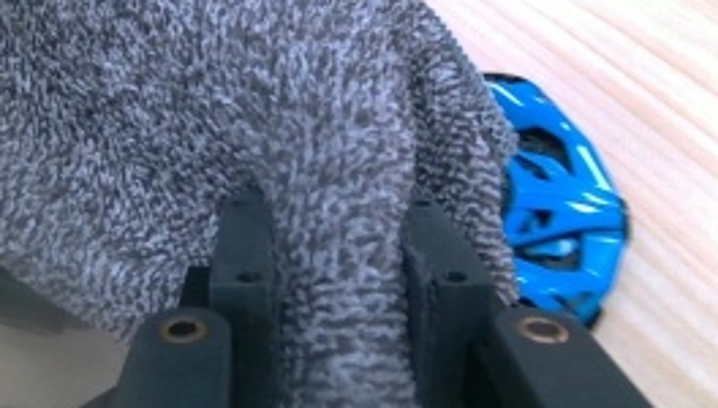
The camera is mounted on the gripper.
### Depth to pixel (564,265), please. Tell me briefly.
The camera is 142 mm from pixel (564,265).

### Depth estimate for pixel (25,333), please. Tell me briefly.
Somewhere near 140 mm.

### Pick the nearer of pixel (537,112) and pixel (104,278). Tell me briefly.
The closer one is pixel (104,278).

